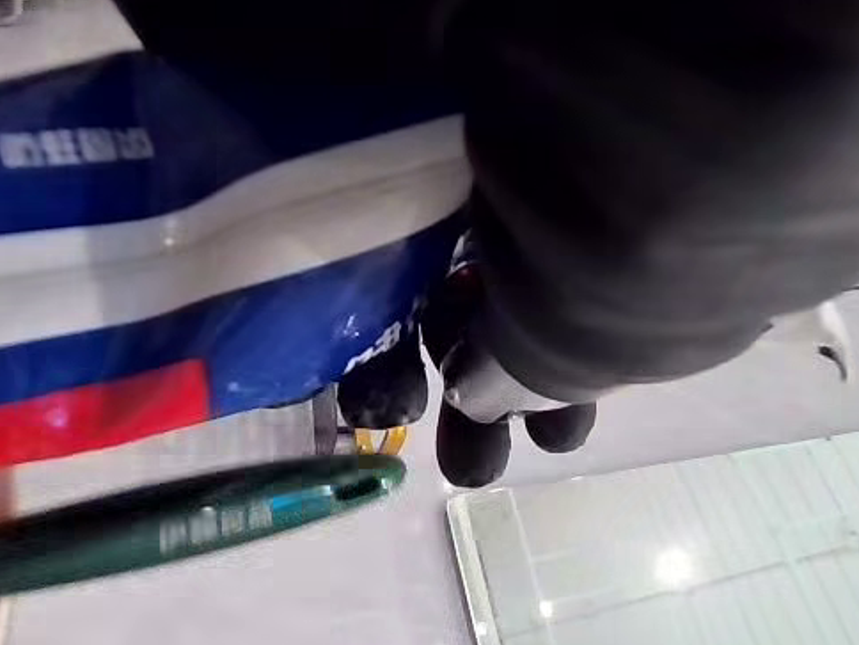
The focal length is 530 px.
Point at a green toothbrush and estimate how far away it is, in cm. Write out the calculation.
Position in the image: (142, 530)
Endpoints: (131, 490), (148, 566)
Span in pixels = √((148 − 131)² + (566 − 490)²) = 78 px
Physical span ≈ 1.4 cm
Depth = focal length × physical span ÷ span in pixels = 530 × 1.4 ÷ 78 = 9.5 cm
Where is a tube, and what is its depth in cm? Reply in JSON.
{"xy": [105, 272], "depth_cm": 6.8}
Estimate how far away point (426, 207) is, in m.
0.078
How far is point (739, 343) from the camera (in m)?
0.071
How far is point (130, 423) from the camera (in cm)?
7.6
